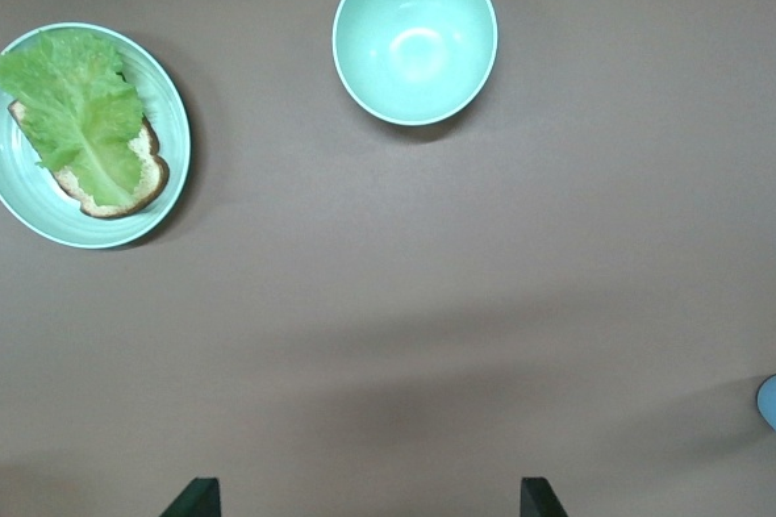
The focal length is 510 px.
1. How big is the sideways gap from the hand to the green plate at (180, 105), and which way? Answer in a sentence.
Lining my fingers up with the green plate takes a sideways move of 190 mm to the left.
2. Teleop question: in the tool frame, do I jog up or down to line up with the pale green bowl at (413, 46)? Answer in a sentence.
For pointing at the pale green bowl at (413, 46), the required vertical shift in the gripper's frame is up.
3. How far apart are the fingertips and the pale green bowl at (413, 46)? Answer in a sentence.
The pale green bowl is located 406 mm from the end effector's fingertips.
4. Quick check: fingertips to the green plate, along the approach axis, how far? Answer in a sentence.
The green plate lies ahead of the gripper tips, along the gripper axis, by 307 mm.
